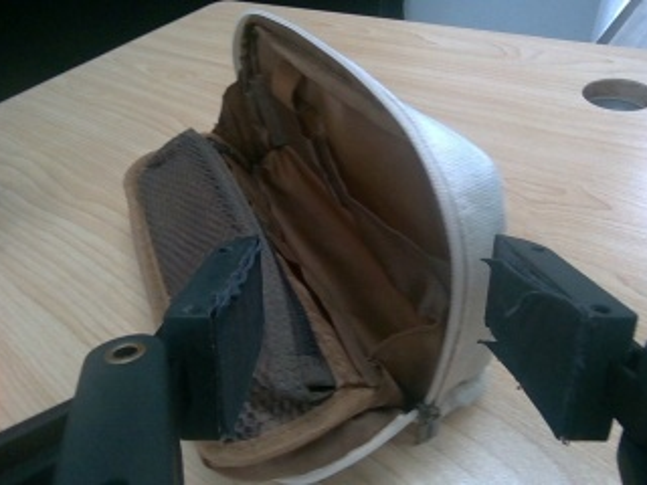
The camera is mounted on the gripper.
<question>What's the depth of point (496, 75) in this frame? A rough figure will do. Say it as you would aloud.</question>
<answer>three hundred sixty-nine millimetres</answer>
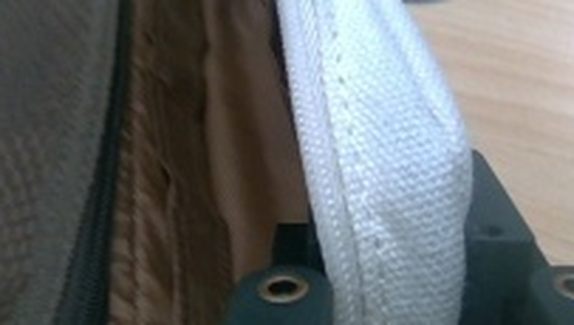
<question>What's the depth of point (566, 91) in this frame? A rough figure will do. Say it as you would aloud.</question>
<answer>two hundred thirteen millimetres</answer>
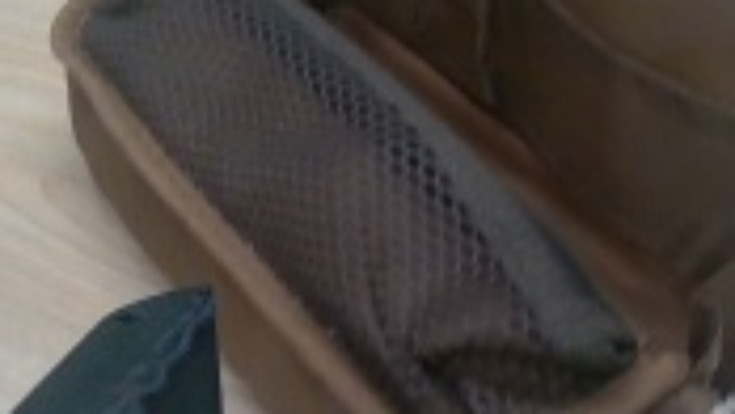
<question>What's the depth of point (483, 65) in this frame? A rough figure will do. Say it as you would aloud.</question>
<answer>two hundred seventy-six millimetres</answer>
